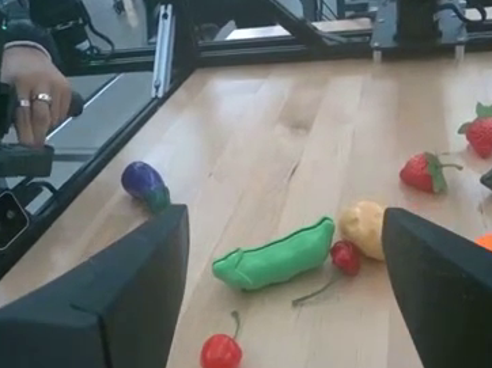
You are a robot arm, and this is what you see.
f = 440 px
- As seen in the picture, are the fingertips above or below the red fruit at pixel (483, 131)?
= below
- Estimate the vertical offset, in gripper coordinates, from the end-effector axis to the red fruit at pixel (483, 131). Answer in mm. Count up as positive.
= -58
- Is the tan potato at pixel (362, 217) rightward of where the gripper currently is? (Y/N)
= Y
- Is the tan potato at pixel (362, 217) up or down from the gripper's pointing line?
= down
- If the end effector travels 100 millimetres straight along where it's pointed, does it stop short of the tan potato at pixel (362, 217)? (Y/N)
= Y
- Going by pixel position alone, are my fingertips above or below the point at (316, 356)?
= above
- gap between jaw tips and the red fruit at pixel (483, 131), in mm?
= 363
